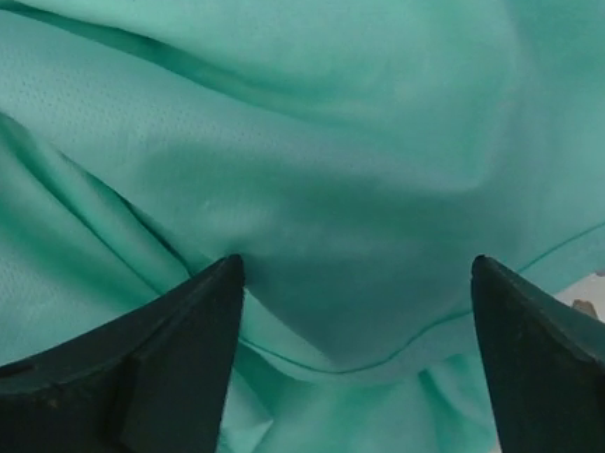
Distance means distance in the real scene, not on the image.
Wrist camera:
The spot at (146,70) and the spot at (427,250): distance? Tell me briefly. Answer: Looks like 8.8 cm.
Please report how much more distance separates the camera from the spot at (517,210) than from the spot at (146,70). Answer in a sentence. Answer: The spot at (517,210) sits 2.2 cm further back.
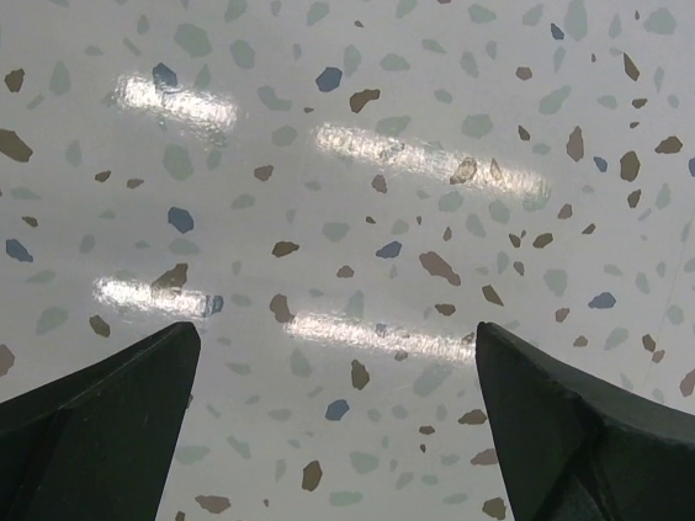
The spot at (404,267) and the spot at (661,217): distance? Tell me briefly. Answer: Looks like 17.5 cm.
Please report how much more distance separates the camera from the spot at (329,28) than from the spot at (10,421). Answer in a sentence. Answer: The spot at (329,28) sits 18.7 cm further back.
